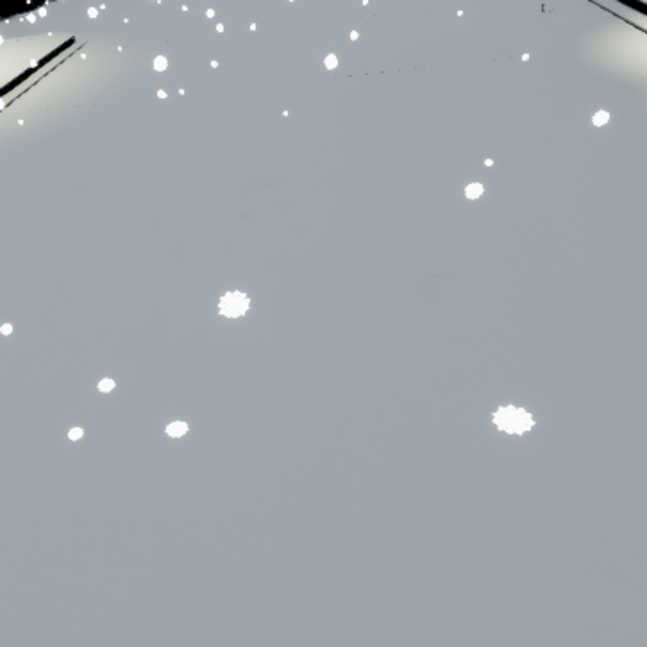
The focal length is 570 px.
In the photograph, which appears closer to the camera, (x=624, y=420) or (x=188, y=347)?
(x=624, y=420)

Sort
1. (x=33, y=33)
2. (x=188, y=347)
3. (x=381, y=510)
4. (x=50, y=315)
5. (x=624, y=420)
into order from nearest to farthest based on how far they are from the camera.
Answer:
(x=381, y=510)
(x=624, y=420)
(x=188, y=347)
(x=50, y=315)
(x=33, y=33)

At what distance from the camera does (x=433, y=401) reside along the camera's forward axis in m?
5.14

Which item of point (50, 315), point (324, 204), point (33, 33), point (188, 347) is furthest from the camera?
point (33, 33)

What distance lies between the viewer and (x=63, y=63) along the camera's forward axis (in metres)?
17.7

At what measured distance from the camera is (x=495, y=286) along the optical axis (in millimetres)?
6572

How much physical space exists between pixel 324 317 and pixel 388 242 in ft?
5.73

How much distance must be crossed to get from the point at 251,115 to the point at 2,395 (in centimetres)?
841

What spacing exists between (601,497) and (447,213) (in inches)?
181

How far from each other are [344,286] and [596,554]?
12.3 feet

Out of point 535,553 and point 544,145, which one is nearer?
point 535,553

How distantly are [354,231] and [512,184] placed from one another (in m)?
2.35

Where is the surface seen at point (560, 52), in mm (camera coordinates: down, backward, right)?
(-5364, -13596, 4659)

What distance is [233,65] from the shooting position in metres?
15.5

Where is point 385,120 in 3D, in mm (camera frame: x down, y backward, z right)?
(-3505, -11138, 986)

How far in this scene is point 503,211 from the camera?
26.2ft

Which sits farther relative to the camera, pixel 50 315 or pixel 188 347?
pixel 50 315

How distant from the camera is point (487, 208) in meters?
8.09

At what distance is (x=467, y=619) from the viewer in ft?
11.5

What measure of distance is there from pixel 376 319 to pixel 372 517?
2.49 metres

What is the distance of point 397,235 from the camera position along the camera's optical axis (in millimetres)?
7640

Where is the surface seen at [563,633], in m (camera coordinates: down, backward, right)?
(1.87, -3.45, 1.42)

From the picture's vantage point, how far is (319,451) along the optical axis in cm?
466
